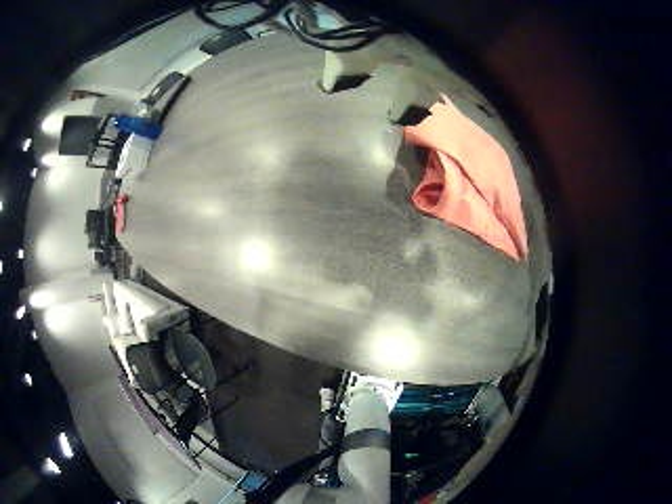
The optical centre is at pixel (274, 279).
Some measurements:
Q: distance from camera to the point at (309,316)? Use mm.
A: approx. 238 mm
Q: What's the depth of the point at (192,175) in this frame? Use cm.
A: approx. 31.5 cm
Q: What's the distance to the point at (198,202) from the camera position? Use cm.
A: approx. 31.2 cm
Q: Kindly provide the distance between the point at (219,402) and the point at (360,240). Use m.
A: approx. 2.507 m
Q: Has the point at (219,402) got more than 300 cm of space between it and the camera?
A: nope
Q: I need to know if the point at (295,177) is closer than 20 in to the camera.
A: yep
